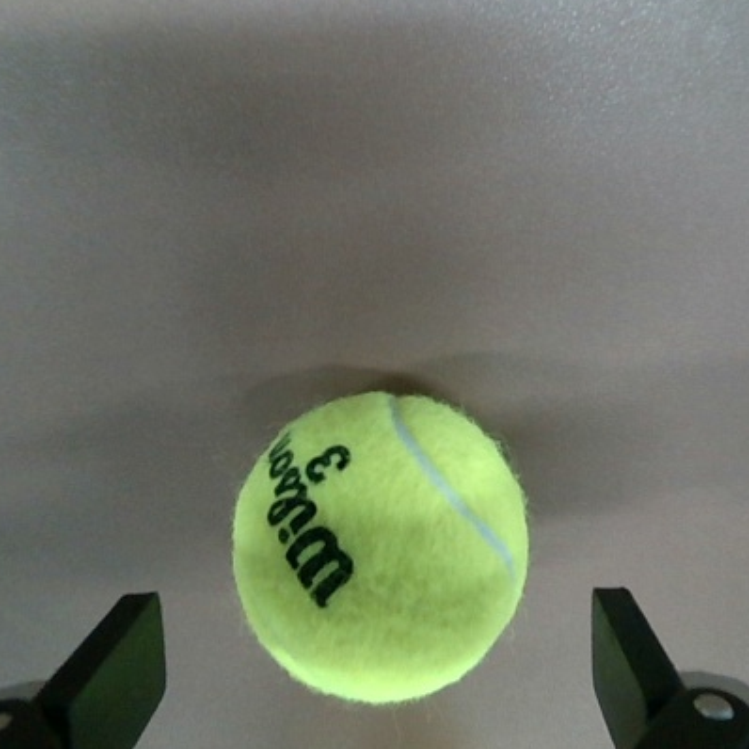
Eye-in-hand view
Check whether the yellow-green tennis ball at pixel [381, 544] sits less than 12 millimeters away from the jaw tips. (Y/N)
N
